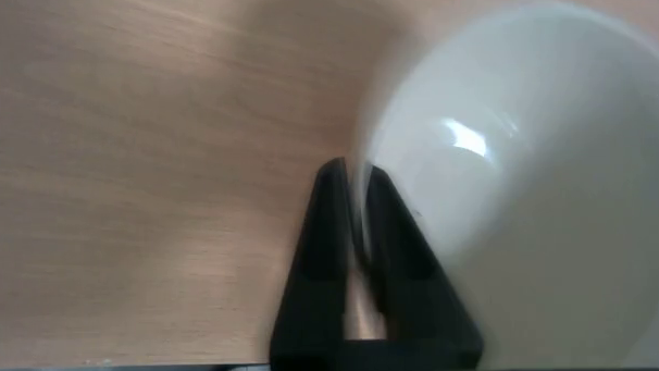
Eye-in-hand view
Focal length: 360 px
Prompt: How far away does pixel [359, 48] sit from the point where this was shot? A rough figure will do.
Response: About 18 centimeters

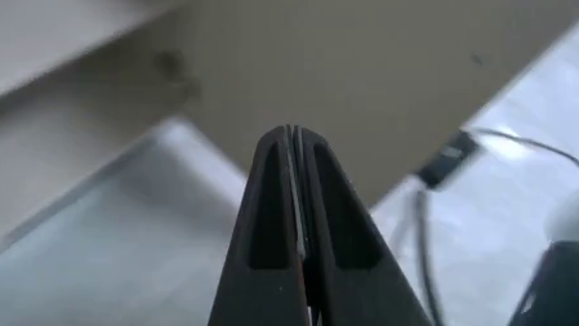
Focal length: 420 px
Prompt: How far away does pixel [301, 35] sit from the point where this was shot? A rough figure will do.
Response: About 50 centimeters

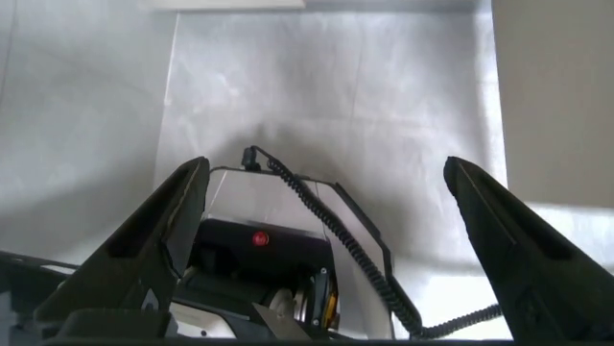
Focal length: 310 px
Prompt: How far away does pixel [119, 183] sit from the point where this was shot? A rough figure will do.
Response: About 81 centimeters

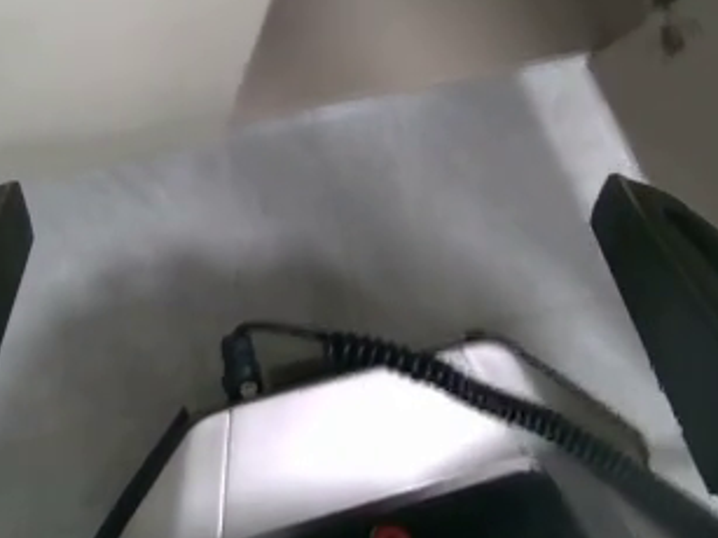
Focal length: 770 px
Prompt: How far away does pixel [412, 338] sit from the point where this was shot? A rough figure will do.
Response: About 81 centimeters

